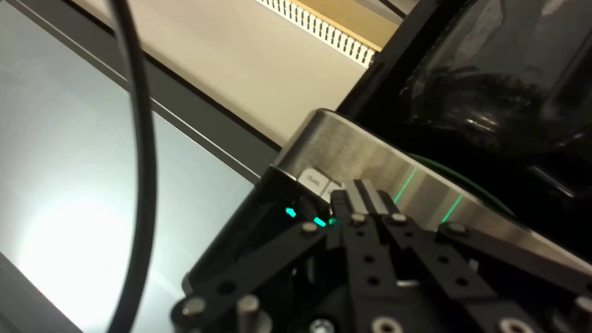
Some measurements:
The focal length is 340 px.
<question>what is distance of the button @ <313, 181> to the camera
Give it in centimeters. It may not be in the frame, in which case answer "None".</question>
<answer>Looks like 18.5 cm.</answer>
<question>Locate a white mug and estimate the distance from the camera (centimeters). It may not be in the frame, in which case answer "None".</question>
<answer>None</answer>
